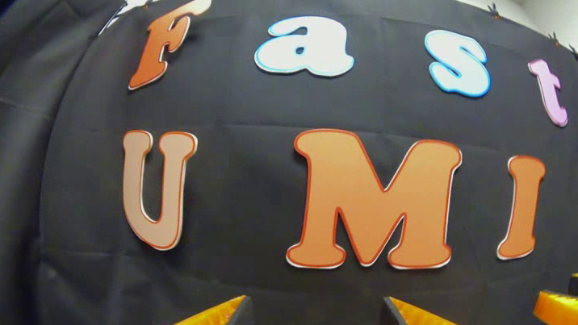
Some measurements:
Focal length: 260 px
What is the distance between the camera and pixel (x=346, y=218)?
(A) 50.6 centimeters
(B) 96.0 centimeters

A

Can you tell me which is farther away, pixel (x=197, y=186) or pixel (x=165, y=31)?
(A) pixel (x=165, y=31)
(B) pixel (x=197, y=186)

A

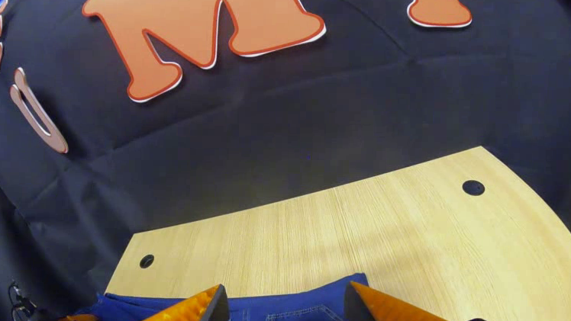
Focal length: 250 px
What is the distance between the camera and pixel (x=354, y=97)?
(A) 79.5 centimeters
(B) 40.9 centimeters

B

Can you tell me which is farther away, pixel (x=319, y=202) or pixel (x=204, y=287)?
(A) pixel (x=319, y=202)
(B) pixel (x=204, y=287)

A

